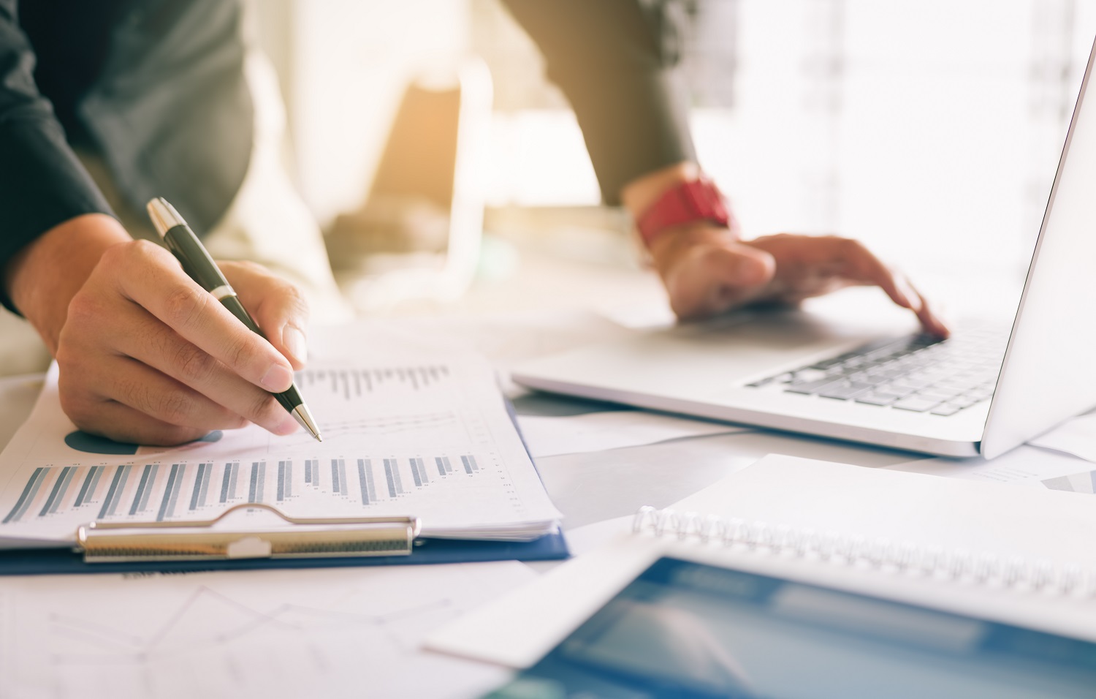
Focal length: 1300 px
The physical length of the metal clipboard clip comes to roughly 12 cm.
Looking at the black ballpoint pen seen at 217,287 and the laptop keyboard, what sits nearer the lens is the black ballpoint pen.
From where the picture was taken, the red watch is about 86 cm away.
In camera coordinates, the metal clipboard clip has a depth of 43 cm.
